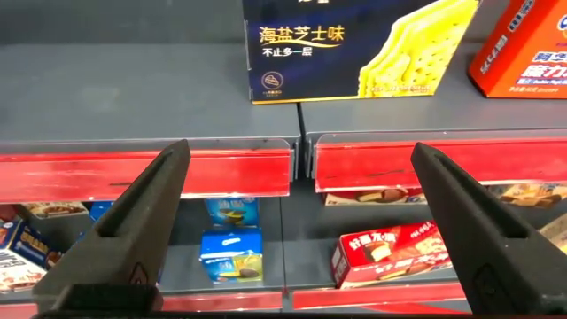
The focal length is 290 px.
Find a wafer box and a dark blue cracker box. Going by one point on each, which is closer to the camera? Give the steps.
Wafer box: pixel (335, 49), depth ≈ 21.1 cm
Dark blue cracker box: pixel (231, 247), depth ≈ 45.1 cm
Depths: 21.1 < 45.1
Closer to the camera: wafer box
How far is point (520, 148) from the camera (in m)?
0.22
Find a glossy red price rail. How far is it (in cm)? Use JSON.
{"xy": [87, 176], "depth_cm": 21.3}
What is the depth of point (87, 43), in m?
0.30
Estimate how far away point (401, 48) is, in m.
0.21
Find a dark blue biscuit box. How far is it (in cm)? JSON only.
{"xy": [28, 257], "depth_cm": 43.1}
